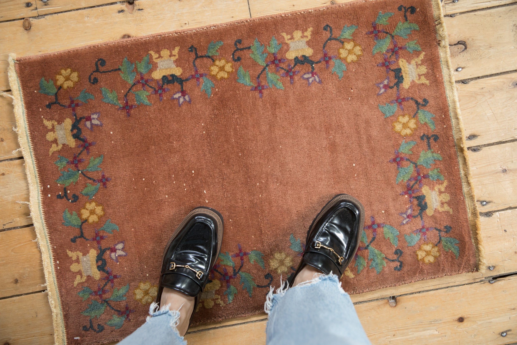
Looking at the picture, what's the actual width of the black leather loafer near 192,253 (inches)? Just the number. 3.5
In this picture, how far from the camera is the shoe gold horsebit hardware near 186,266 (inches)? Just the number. 23.5
